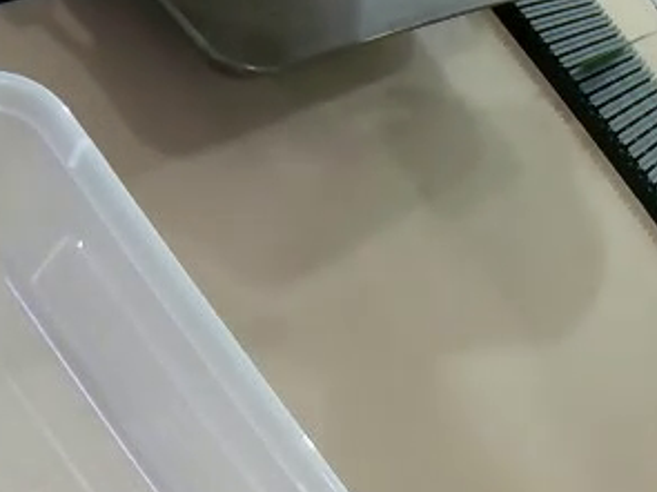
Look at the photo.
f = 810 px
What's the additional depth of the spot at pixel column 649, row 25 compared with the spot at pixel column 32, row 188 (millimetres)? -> approximately 635 mm
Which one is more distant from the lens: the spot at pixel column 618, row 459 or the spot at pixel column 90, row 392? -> the spot at pixel column 618, row 459
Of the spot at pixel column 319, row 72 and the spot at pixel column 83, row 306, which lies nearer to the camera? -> the spot at pixel column 83, row 306
